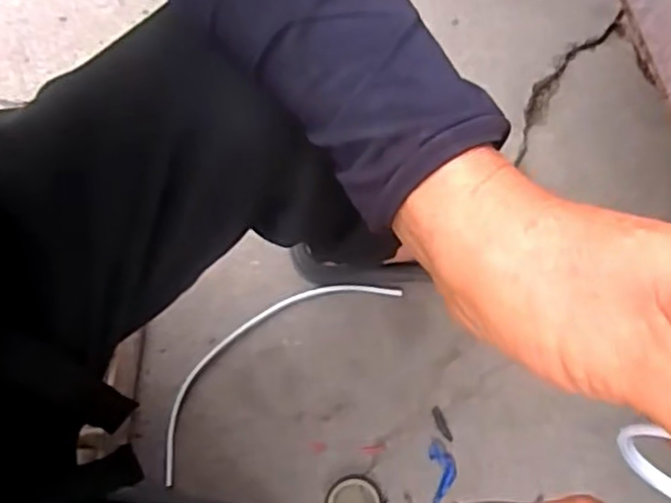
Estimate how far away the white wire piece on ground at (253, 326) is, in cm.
77.2
